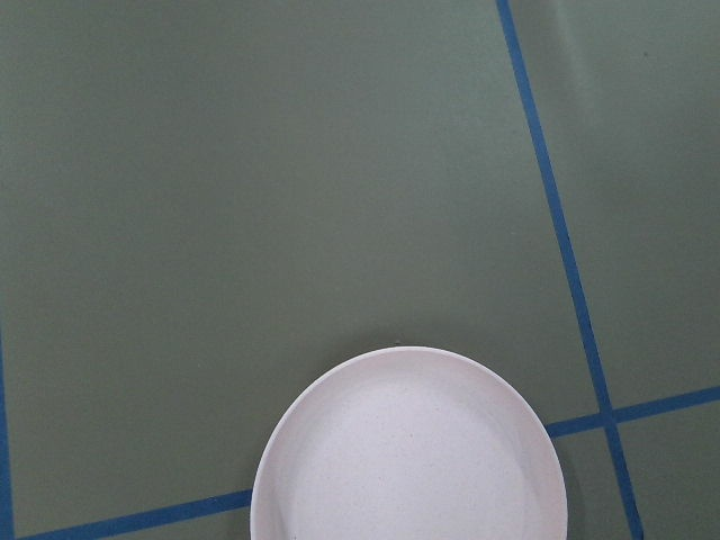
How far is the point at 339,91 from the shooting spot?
399mm

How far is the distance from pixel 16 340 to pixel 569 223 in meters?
0.40

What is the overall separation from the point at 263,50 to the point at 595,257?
0.30 meters

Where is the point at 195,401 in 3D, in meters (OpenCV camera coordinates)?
(-0.109, 0.085, 0.345)

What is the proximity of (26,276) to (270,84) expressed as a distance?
0.21 m

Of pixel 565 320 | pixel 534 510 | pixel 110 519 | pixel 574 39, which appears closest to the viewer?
pixel 110 519

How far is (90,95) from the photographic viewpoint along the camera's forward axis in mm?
372

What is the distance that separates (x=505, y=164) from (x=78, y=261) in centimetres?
31.7

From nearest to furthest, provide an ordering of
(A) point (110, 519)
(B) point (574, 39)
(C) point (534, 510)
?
1. (A) point (110, 519)
2. (C) point (534, 510)
3. (B) point (574, 39)

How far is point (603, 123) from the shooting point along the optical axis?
42.6cm

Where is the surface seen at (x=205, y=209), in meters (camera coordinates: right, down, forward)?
(-0.109, -0.044, 0.368)

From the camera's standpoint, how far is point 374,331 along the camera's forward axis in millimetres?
370

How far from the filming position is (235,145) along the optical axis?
1.246 feet

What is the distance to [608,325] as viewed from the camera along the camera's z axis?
394 millimetres

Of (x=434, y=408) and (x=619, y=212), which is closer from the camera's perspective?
(x=434, y=408)

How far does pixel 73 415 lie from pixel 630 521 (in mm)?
387

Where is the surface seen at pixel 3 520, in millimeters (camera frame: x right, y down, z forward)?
(-219, 152, 318)

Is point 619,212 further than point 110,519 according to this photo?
Yes

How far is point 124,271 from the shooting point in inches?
13.92

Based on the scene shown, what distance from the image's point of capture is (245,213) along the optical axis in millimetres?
372

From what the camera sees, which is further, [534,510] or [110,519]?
[534,510]

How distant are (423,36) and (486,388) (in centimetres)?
27.7

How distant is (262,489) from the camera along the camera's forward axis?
320 mm
